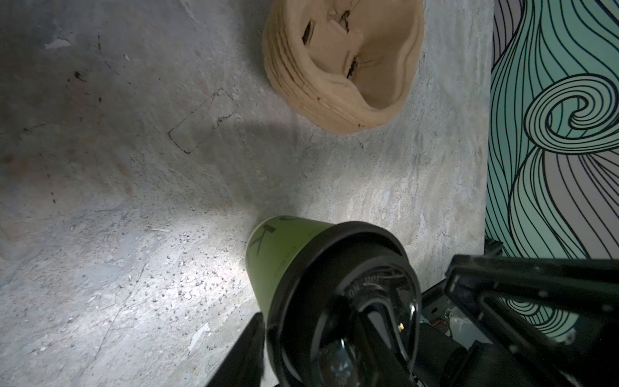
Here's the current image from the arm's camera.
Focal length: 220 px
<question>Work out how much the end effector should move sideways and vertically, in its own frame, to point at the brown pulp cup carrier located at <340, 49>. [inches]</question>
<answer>1.2 in right and 4.3 in up</answer>
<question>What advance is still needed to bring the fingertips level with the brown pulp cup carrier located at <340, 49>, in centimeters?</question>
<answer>15.1 cm</answer>
